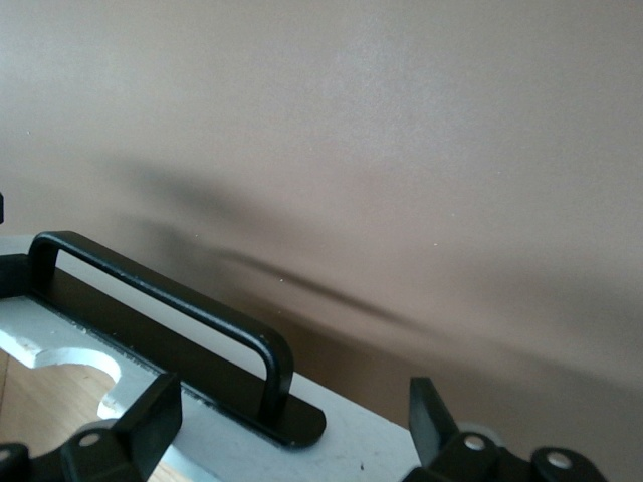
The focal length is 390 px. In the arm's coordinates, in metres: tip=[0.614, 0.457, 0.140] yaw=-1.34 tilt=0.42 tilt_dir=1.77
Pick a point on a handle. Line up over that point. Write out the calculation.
Handle: pixel (215, 315)
Where the gripper would land: (298, 383)
Gap right in the picture ≈ -0.034 m
Gap up in the picture ≈ 0.029 m
Picture right, in the arm's axes = (cos(yaw), sin(yaw)) = (cos(-1.34), sin(-1.34)) = (0.229, -0.973)
Picture up, in the arm's axes = (-sin(yaw), cos(yaw)) = (0.973, 0.229)
Move = gap right · picture right + gap up · picture up = -0.034 · (0.229, -0.973) + 0.029 · (0.973, 0.229) = (0.020, 0.040) m
Target = tip + move = (0.614, 0.457) + (0.020, 0.040) = (0.634, 0.497) m
Distance to move = √(0.020² + 0.040²) = 0.045 m
Lined up before moving (within 0.02 m)? 0.045 ≥ 0.02, so no
